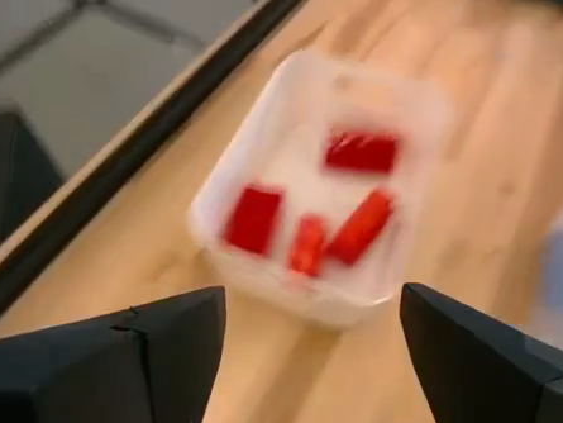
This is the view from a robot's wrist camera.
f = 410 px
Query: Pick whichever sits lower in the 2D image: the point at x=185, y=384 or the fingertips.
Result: the point at x=185, y=384
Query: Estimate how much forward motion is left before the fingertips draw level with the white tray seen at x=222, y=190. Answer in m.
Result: approx. 0.208 m
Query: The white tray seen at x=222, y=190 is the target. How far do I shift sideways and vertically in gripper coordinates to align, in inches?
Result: left by 2.1 in and down by 0.9 in
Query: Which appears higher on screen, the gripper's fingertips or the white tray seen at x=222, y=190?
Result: the white tray seen at x=222, y=190
